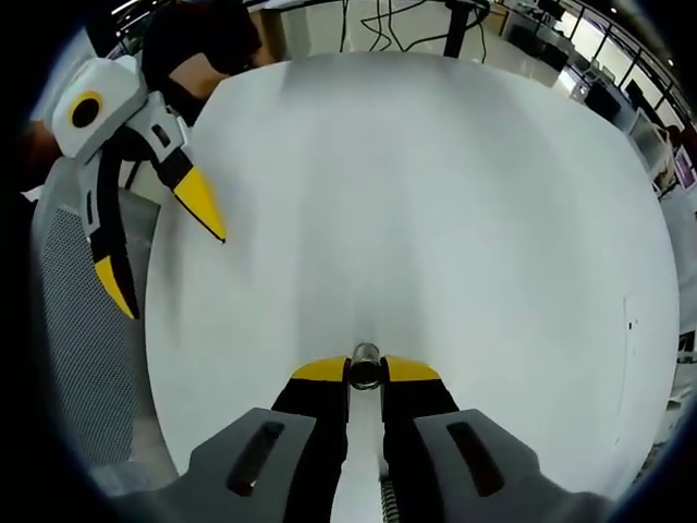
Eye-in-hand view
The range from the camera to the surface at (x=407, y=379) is 0.08 meters.
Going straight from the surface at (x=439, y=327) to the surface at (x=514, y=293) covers 0.07 meters.
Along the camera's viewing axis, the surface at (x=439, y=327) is 0.15 meters out.
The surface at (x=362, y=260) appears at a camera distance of 0.16 meters.
